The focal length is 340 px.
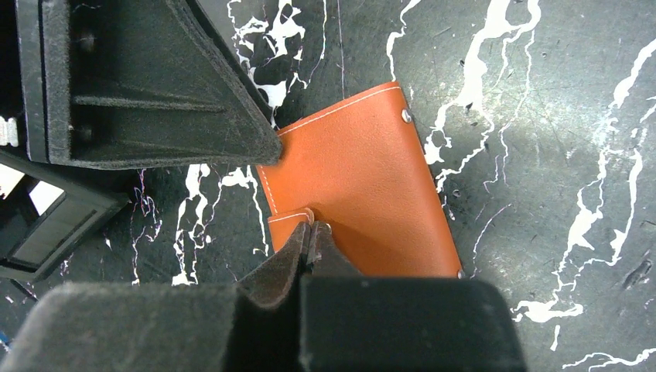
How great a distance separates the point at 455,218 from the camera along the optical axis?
15.0 centimetres

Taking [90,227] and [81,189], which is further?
[90,227]

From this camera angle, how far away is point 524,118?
135mm

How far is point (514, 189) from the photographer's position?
139 mm

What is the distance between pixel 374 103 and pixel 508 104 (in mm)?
55

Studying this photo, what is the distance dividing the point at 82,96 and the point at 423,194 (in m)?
0.127

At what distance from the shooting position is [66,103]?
0.329 ft

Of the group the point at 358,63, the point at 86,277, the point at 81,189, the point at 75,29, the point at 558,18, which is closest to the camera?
the point at 75,29

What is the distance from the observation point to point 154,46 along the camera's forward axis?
0.365 feet

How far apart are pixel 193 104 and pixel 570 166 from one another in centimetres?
14.7

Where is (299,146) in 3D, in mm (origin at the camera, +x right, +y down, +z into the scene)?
(-14, -20, 158)

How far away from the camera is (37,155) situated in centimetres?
10.6

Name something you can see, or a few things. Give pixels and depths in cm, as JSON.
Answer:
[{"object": "brown leather folding card holder", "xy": [363, 187], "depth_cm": 14.8}]

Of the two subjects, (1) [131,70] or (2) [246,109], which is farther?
(2) [246,109]

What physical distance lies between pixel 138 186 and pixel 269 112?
4.63 inches

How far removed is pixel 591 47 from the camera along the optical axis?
12.4cm

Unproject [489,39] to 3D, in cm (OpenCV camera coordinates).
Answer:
(6.6, -6.2, 13.6)

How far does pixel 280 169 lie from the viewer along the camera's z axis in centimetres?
16.4
